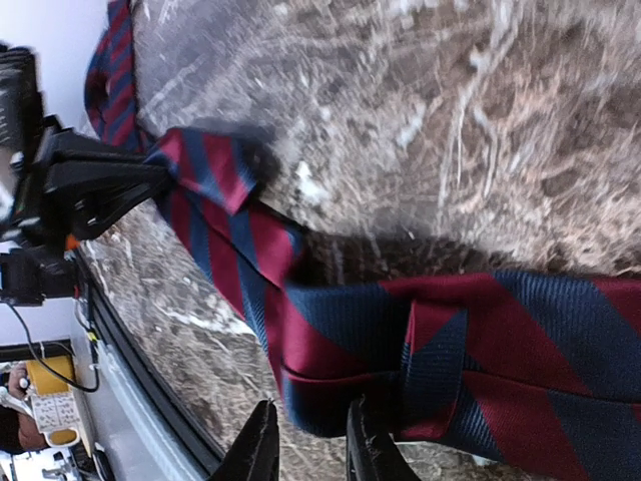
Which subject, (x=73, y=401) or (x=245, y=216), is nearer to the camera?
(x=245, y=216)

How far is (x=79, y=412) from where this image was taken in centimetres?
56.8

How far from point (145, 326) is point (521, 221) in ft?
0.921

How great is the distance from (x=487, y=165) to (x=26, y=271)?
56.2 cm

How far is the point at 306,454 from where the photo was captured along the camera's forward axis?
13.7 centimetres

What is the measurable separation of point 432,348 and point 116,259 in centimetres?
33.4

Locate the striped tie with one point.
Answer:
(481, 340)

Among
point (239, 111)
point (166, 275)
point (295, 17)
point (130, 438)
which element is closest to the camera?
point (295, 17)

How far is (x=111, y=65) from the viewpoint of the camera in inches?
13.60

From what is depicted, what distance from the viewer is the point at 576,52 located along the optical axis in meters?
0.065

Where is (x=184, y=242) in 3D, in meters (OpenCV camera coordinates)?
(-0.074, 0.000, 0.191)

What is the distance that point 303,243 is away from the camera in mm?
132

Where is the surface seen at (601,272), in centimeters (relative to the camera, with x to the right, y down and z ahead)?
(7.4, 0.8, 6.5)

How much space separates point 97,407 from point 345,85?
2.135ft

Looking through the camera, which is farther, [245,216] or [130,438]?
[130,438]

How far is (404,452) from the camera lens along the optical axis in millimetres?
104

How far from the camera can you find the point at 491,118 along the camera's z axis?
3.34 inches

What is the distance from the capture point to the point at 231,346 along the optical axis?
6.81 inches
